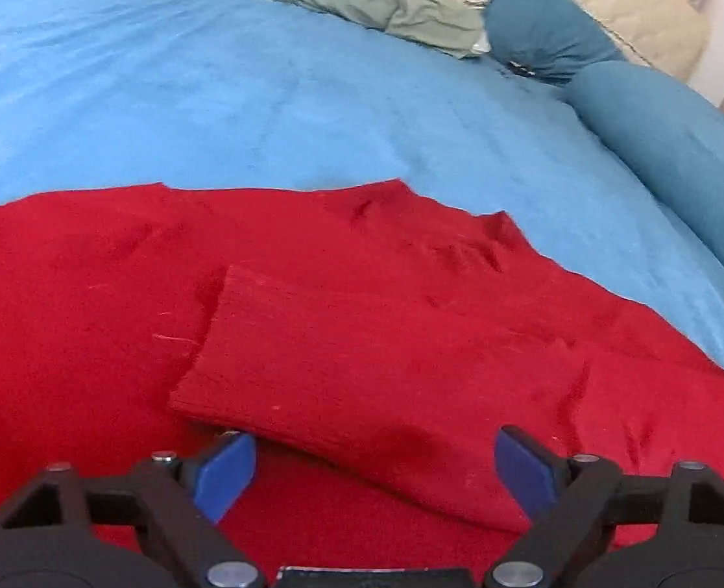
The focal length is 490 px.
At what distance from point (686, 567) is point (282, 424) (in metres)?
0.121

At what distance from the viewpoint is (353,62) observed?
1.861ft

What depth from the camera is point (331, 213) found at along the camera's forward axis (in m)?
0.257

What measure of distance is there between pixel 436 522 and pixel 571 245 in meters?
0.290

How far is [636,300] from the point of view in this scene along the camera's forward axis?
1.114 ft

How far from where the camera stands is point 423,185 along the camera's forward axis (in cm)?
34.3

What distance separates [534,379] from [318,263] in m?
0.112

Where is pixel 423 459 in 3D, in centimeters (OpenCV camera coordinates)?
(2.1, 5.6, 15.6)

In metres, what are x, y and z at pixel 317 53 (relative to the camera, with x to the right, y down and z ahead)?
(-0.057, -0.302, 0.547)

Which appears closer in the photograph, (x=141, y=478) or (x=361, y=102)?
(x=141, y=478)

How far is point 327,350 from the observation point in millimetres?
177

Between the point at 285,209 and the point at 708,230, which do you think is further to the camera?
the point at 708,230

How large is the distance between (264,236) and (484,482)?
0.142 m

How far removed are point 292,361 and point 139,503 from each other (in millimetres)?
90

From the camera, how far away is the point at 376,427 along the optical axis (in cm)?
15.8

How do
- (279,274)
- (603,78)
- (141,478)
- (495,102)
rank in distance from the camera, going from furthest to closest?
(603,78) → (495,102) → (279,274) → (141,478)

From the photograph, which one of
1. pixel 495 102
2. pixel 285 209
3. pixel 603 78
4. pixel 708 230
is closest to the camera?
pixel 285 209

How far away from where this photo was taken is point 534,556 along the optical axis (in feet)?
0.201

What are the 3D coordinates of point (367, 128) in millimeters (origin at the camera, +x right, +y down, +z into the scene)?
(4, -141, 394)

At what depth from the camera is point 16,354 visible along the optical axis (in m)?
0.125

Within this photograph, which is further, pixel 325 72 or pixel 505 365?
pixel 325 72

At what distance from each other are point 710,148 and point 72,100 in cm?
79.6

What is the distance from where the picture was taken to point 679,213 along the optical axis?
0.601m
